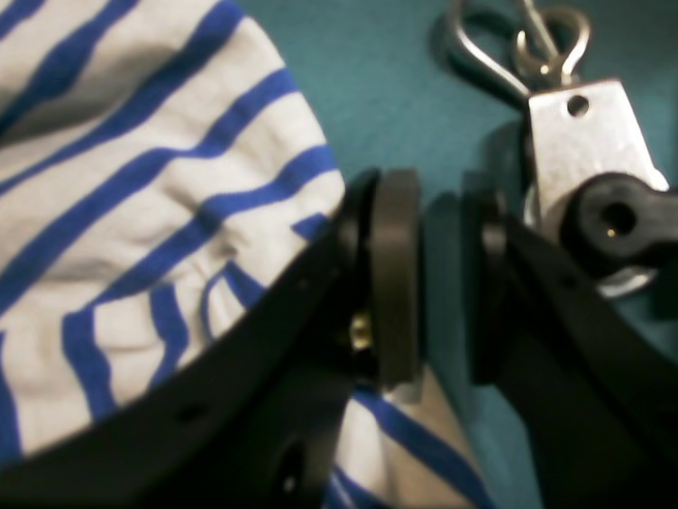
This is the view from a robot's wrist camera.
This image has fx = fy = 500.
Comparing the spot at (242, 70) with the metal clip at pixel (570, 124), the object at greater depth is the spot at (242, 70).
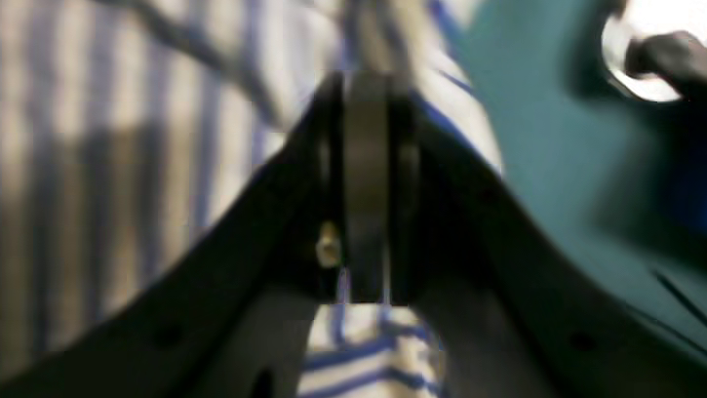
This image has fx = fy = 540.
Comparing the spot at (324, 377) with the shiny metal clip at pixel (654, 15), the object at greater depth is the spot at (324, 377).
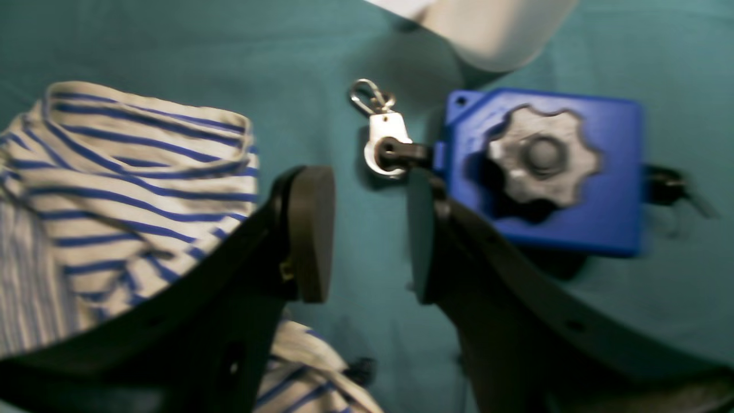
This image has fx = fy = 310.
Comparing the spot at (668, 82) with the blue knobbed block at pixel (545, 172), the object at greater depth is the spot at (668, 82).
